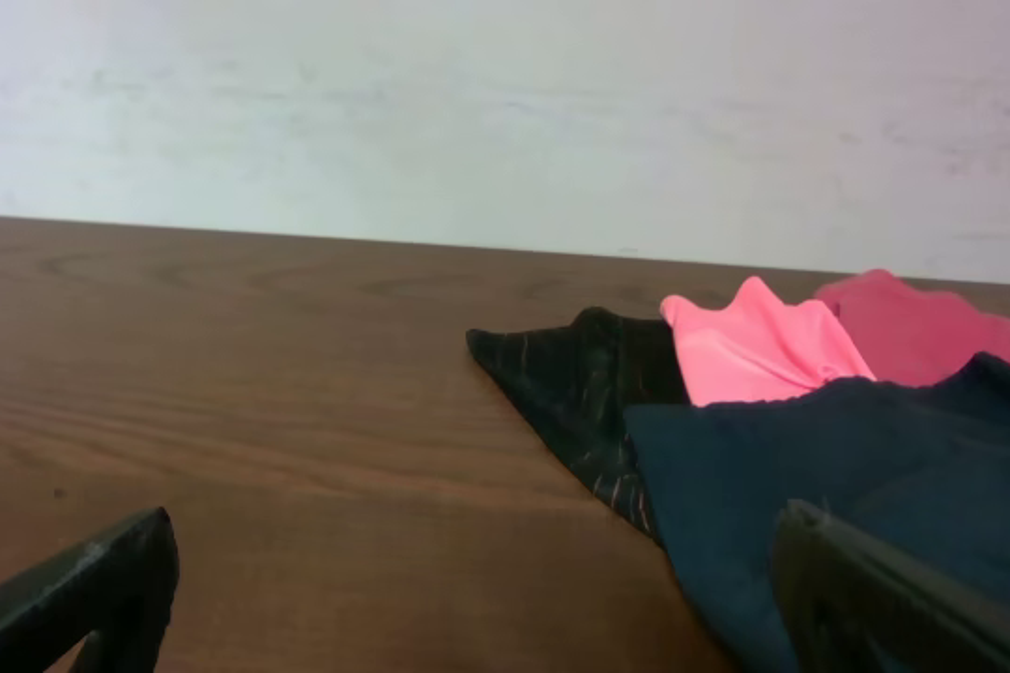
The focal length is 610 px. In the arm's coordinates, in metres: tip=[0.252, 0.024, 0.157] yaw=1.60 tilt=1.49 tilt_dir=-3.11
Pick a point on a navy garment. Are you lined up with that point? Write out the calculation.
Navy garment: at (810, 477)
Going straight down, the gripper lands: below the image
Gap right in the image ≈ 0.182 m
Gap up in the image ≈ 0.180 m
Image right, in the arm's axes = (cos(yaw), sin(yaw)) = (cos(1.60), sin(1.60)) = (-0.029, 1.000)
Image up, in the arm's axes = (-sin(yaw), cos(yaw)) = (-1.000, -0.029)
Move = gap right × image right + gap up × image up = 0.182 × (-0.029, 1.000) + 0.180 × (-1.000, -0.029) = (-0.185, 0.177) m
New position = tip + move = (0.252, 0.024) + (-0.185, 0.177) = (0.067, 0.201) m
Length of the move = √((-0.185)² + 0.177²) = 0.256 m
Lined up (within 0.02 m)? 0.256 ≥ 0.02, so no
